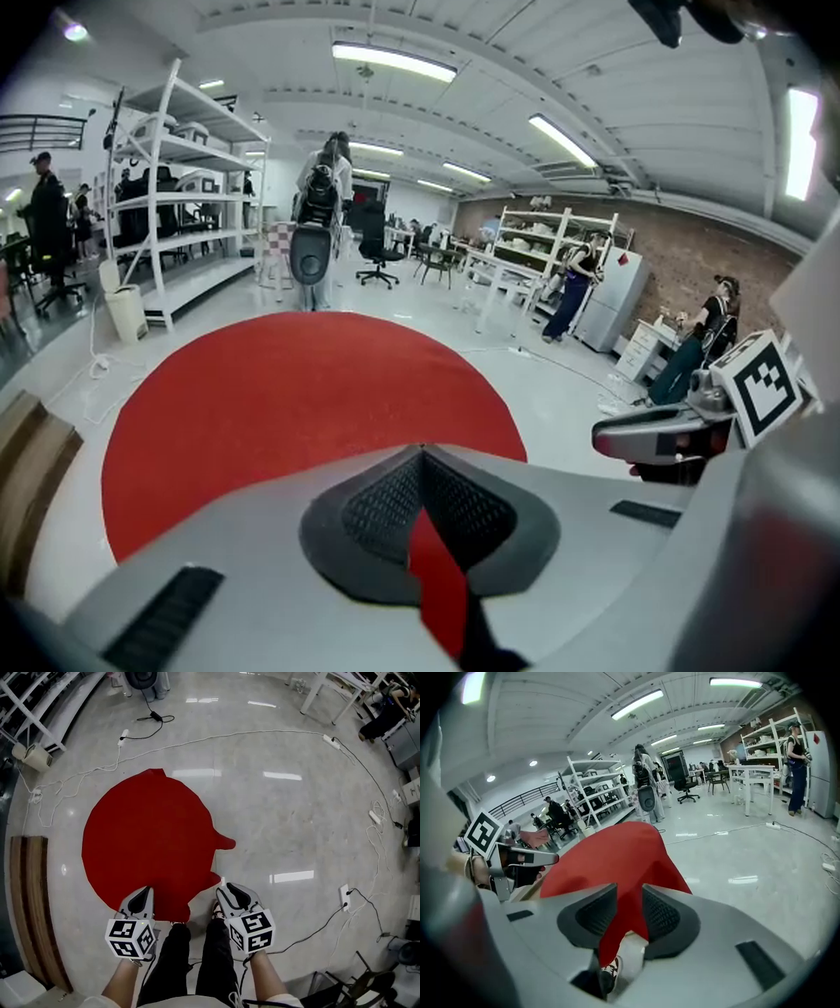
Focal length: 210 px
Is the office chair at pixel x=374, y=237 in excess of 1.2 meters from the lens?
Answer:
Yes.
I'd like to know which is nearer the camera: the point at x=273, y=250 or the point at x=554, y=331.
Answer:
point at x=273, y=250
How much is the distance from the office chair at pixel x=374, y=237 to the point at x=426, y=369 (metres)?
Answer:
2.85
